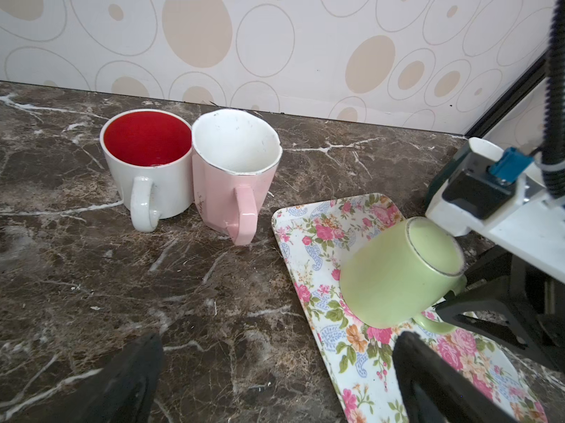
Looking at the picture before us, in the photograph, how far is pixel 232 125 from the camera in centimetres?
24.2

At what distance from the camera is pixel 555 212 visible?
0.488 ft

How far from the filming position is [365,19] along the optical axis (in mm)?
424

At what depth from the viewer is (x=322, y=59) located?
45.7 centimetres

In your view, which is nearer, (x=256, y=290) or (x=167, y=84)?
(x=256, y=290)

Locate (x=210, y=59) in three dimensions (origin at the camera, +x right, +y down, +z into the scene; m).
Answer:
(-0.124, -0.246, 0.407)

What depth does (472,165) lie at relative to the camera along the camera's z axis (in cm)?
15.9

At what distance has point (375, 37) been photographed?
450mm

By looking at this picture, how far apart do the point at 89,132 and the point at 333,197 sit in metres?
0.36

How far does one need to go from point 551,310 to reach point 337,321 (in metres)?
0.16

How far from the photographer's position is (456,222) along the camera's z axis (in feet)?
0.57

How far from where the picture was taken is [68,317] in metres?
0.20

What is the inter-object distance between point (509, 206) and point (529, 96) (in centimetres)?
71.4

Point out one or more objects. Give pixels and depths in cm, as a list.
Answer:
- flowered tray (311, 234): 31.5 cm
- worktop (51, 274): 21.1 cm
- green mug (392, 274): 21.8 cm

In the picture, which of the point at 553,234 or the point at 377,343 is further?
the point at 377,343

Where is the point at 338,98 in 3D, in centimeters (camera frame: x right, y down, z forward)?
(12.3, -23.4, 52.7)

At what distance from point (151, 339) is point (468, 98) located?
2.647 ft

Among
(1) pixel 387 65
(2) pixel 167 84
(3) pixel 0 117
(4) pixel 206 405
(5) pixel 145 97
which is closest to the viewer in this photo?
(4) pixel 206 405
